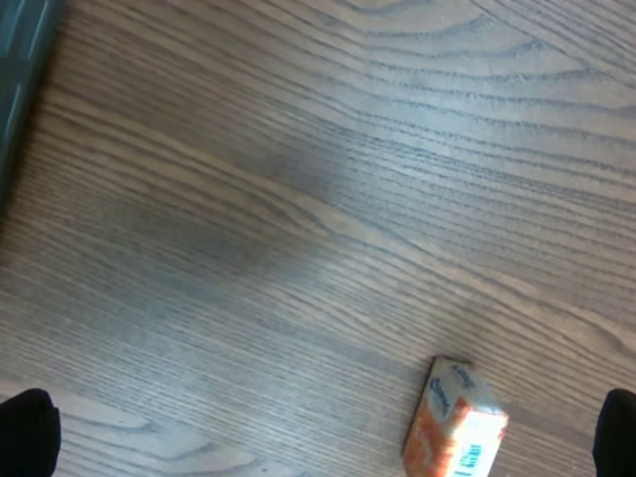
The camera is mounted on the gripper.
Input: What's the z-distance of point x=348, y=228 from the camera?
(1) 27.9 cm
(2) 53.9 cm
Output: 1
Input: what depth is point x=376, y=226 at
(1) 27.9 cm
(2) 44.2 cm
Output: 1
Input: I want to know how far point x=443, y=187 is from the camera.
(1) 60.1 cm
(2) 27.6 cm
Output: 2
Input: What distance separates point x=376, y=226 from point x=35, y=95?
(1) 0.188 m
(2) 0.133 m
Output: 1
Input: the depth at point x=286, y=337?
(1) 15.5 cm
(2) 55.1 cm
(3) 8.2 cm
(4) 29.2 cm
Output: 4
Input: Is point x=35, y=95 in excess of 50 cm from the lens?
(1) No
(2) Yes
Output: 1
